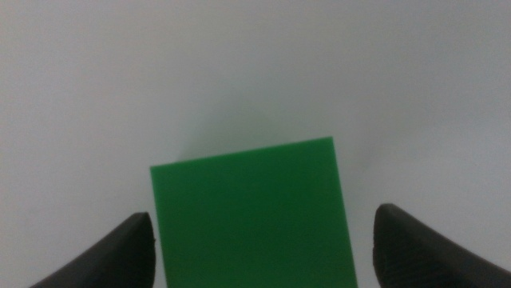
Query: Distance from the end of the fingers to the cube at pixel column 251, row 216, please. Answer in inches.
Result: 0.7 inches
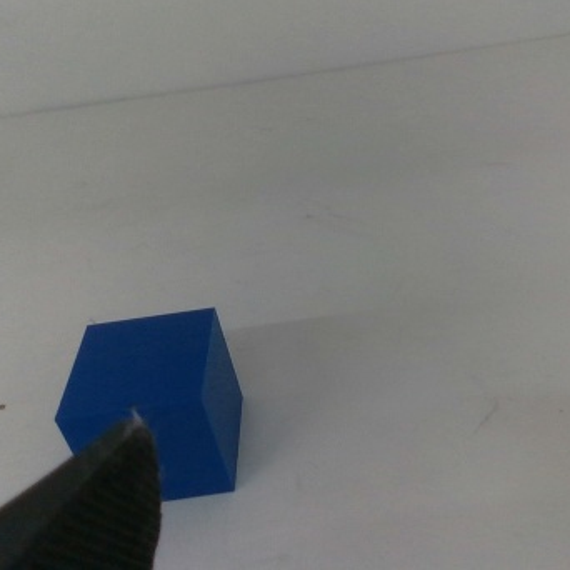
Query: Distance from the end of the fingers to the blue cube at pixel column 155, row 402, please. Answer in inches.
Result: 5.7 inches
